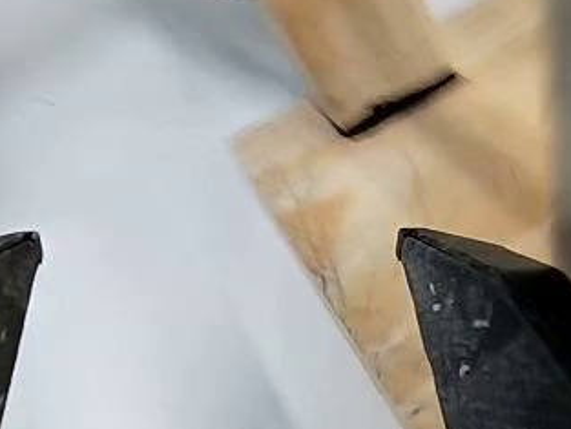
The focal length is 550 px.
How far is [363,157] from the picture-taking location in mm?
204

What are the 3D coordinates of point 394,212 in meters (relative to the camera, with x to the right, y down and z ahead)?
(0.035, 0.000, 0.186)

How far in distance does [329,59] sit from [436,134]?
4.5cm

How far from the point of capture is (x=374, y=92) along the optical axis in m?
0.211

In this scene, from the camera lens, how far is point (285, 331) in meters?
0.168

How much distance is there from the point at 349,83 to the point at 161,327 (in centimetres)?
10.9

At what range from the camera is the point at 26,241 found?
0.290 feet

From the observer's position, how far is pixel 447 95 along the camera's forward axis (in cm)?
21.2

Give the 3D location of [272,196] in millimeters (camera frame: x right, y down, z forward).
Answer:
(-5, -7, 204)

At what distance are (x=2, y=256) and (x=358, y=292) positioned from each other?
11.3 cm

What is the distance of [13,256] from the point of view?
83 millimetres

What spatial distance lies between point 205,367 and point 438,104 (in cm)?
12.5

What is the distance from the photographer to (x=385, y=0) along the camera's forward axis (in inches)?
7.51

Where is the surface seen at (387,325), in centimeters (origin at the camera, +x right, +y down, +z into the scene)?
(2.8, 3.2, 16.2)

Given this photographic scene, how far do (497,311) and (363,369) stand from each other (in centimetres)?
8.9

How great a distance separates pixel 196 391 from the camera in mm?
162

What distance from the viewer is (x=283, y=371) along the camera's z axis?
0.525 ft
